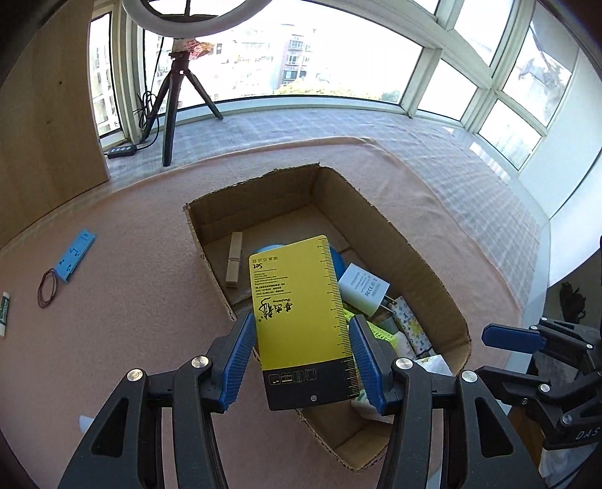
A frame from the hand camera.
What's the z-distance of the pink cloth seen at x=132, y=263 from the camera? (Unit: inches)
It's roughly 8.3 inches from the lens.
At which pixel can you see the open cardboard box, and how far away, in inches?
x=263, y=196, 9.6 inches
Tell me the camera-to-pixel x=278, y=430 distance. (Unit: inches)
Its depth is about 6.1 inches.
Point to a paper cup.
I can't find the paper cup in this picture.
